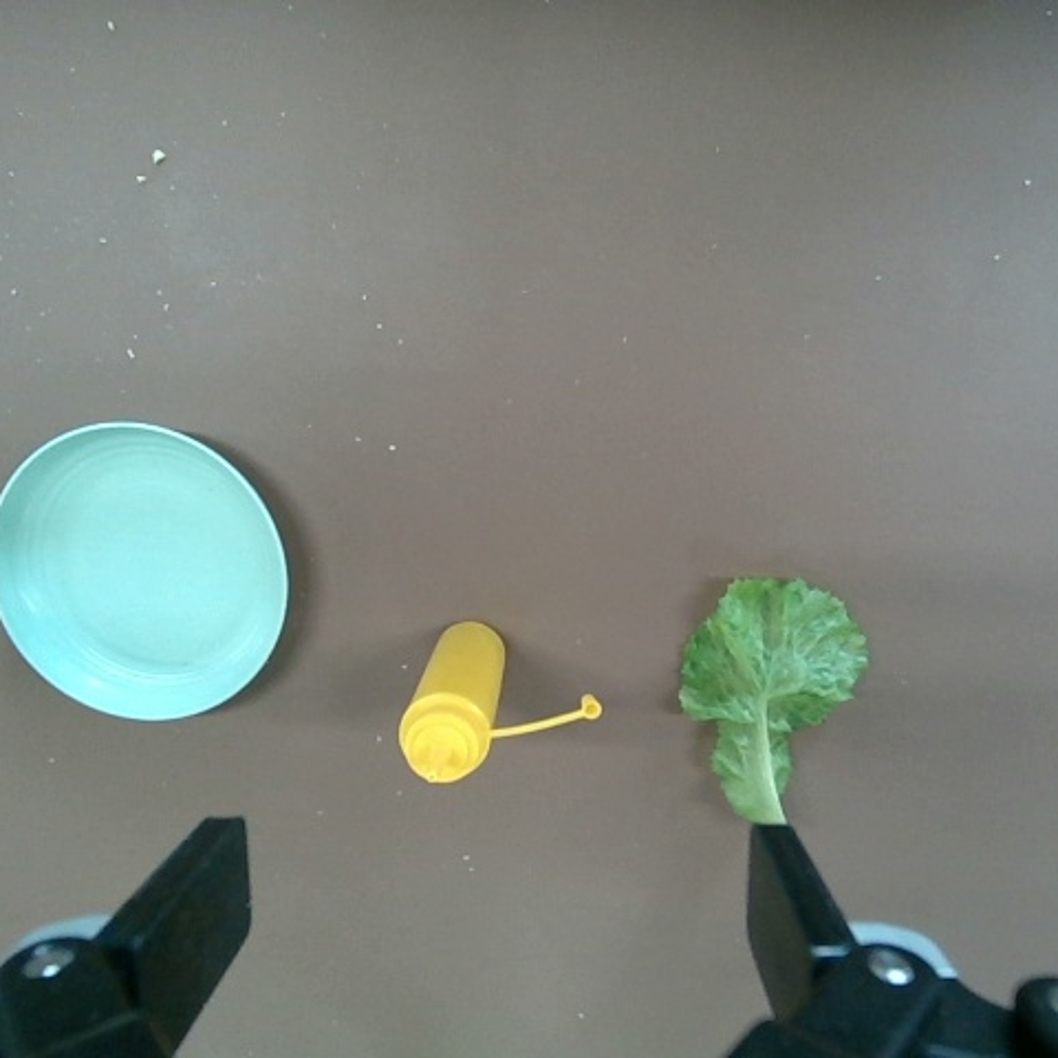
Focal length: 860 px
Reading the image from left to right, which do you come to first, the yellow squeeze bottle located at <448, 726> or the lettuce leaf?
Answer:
the yellow squeeze bottle
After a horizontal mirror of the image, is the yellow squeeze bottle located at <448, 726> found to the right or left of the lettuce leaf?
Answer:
right
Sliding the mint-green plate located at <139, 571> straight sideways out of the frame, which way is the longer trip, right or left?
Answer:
right
